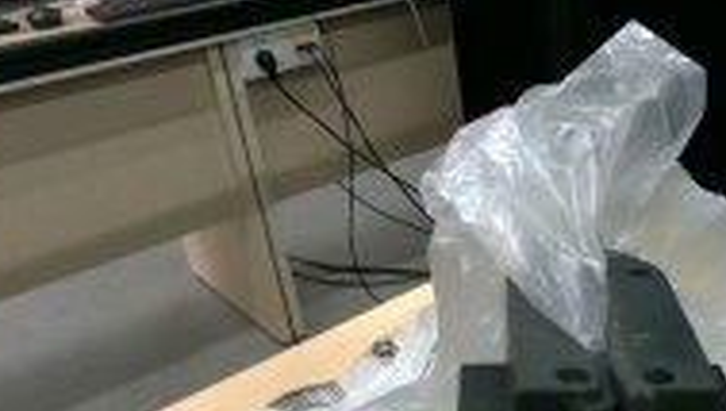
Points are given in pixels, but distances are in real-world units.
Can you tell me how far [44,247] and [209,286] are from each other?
2.452 feet

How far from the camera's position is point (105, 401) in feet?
6.270

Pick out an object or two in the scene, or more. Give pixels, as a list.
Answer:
- film (570,174)

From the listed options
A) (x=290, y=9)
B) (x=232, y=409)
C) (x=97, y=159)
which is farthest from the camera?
(x=97, y=159)

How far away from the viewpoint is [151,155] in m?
1.698

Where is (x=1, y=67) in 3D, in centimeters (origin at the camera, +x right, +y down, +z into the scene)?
(-51.5, -19.8, 133.9)

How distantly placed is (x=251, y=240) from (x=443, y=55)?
595 mm

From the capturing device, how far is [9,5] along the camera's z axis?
1.857 m

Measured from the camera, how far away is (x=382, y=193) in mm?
2058

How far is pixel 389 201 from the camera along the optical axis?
206.2cm

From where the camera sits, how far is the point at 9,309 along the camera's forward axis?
2.418 m

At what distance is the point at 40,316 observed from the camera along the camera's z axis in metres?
2.353

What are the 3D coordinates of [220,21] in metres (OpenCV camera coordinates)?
(-0.178, -0.238, 1.154)

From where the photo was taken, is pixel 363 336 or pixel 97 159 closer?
pixel 363 336

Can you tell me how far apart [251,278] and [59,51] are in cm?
78.8

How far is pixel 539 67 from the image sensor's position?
153.8 centimetres

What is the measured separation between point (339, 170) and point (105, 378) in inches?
28.38
